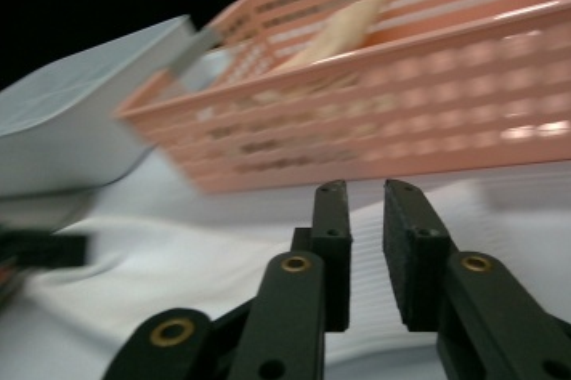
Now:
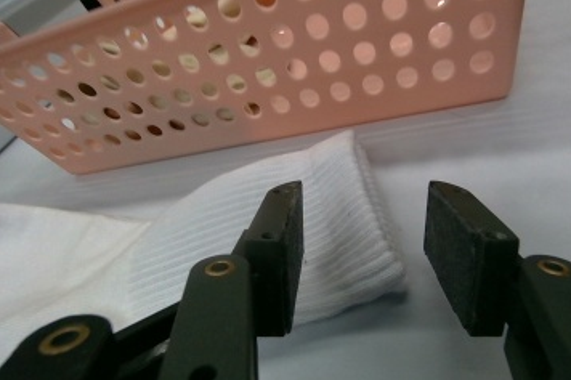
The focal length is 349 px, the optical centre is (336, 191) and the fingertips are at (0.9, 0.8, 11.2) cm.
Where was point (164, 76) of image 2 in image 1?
[303, 123]
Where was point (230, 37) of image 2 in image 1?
[369, 95]
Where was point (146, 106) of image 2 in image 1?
[280, 145]
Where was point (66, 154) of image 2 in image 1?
[198, 178]
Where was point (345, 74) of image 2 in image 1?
[462, 129]
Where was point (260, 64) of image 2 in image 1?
[388, 118]
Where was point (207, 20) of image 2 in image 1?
[354, 82]
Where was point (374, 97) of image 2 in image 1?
[485, 148]
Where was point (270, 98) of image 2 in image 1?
[391, 144]
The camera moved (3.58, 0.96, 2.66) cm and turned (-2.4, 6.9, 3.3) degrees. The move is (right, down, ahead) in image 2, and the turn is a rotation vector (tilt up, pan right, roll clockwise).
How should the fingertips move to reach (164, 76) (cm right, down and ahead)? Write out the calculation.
In image 1: (303, 123)
Lens distortion: small
Corrected for the turn = (303, 123) rotated by (2.4, -6.9, -3.3) degrees = (255, 109)
Parallax in x = 255 - 164 = 91 px
Pixels from centre = 255 - 336 = -81 px
Depth = (focal length × move right - pixels from centre × move ahead) / parallax = (349 × 3.58 - (-81) × 2.66) / 91 = (1249.42 - (-215.46)) / 91 = 1464.88 / 91 = 16.1 cm
Right of the camera = (x - centre x) × depth / focal length = (164 - 336) × 16.1 / 349 = -7.9 cm
Down from the camera = (y - centre y) × depth / focal length = (76 - 191) × 16.1 / 349 = -5.3 cm
Offset = (right, down, depth) - fingertips = (-7.9, -5.3, 16.1) - (0.9, 0.8, 11.2) = (-8.8, -6.1, 4.9) cm
Between the fingers? no
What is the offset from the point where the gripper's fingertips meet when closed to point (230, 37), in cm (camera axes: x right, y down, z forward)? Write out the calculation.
In image 1: (369, 95)
Lens distortion: small
Corrected for the turn = (369, 95) rotated by (2.4, -6.9, -3.3) degrees = (321, 79)
Parallax in x = 321 - 230 = 91 px
Pixels from centre = 321 - 336 = -15 px
Depth = (focal length × move right - pixels from centre × move ahead) / parallax = (349 × 3.58 - (-15) × 2.66) / 91 = (1249.42 - (-39.9)) / 91 = 1289.32 / 91 = 14.2 cm
Right of the camera = (x - centre x) × depth / focal length = (230 - 336) × 14.2 / 349 = -4.3 cm
Down from the camera = (y - centre y) × depth / focal length = (37 - 191) × 14.2 / 349 = -6.3 cm
Offset = (right, down, depth) - fingertips = (-4.3, -6.3, 14.2) - (0.9, 0.8, 11.2) = (-5.2, -7.1, 3.0) cm
Between the fingers? no
